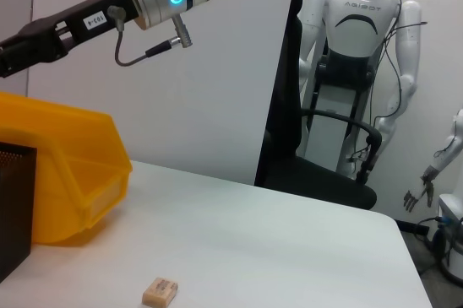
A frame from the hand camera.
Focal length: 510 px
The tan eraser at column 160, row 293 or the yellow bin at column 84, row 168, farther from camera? the yellow bin
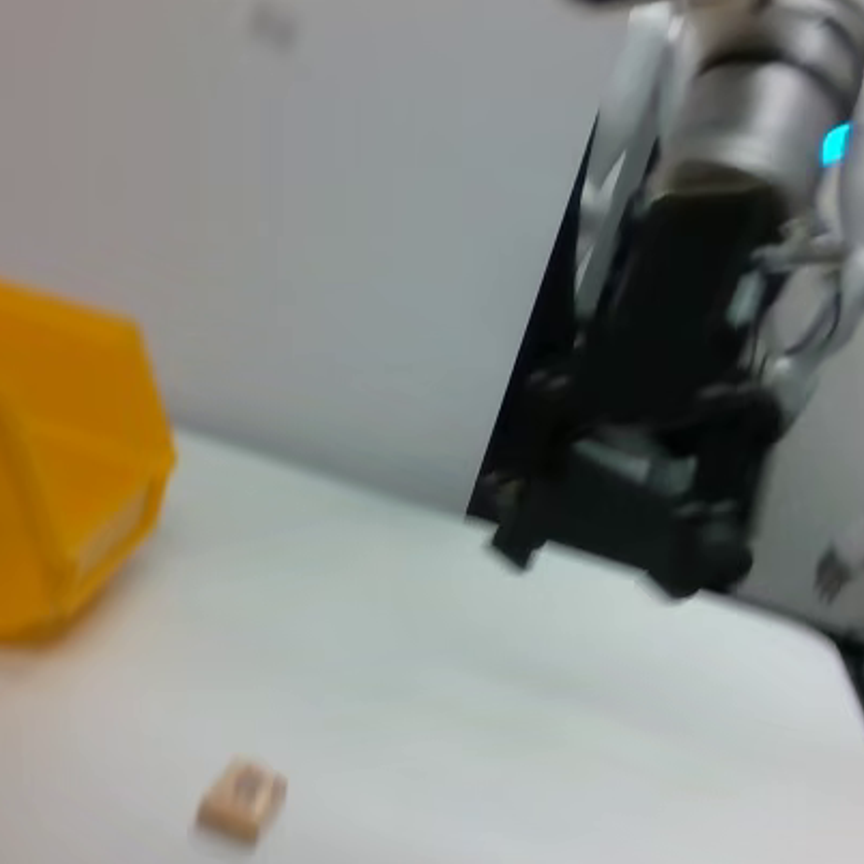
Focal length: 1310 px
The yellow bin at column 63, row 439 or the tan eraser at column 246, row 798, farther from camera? the yellow bin
